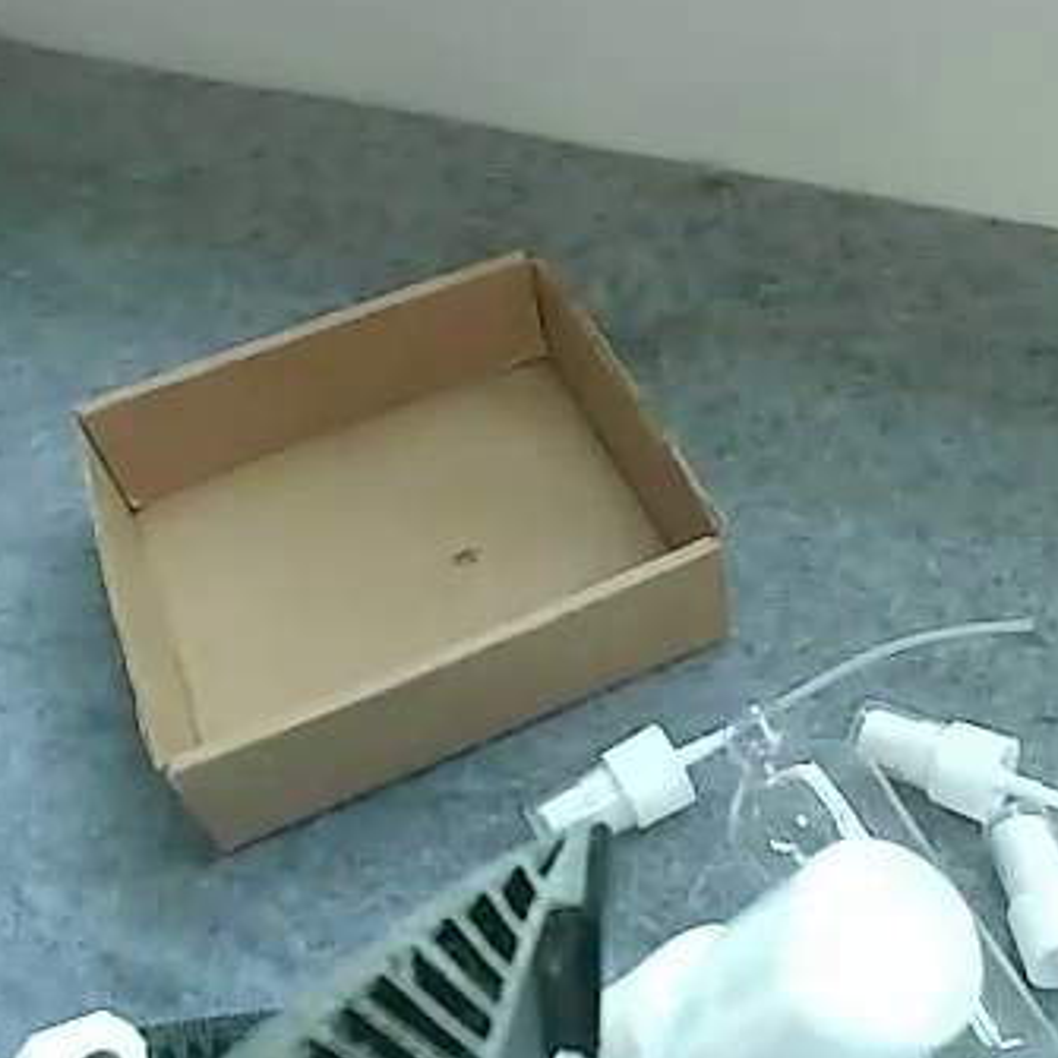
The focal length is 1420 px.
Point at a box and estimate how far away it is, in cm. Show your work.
Location: (453, 699)
Edges: (121, 642), (651, 419)
Apparent size = sqrt((651 - 121)**2 + (642 - 419)**2) = 575 px
Actual size ~ 16.0 cm
Depth = focal length * actual size / apparent size = 1420 * 16.0 / 575 = 39.5 cm
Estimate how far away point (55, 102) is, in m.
0.638
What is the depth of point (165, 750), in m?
0.364
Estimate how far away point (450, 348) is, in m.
0.479
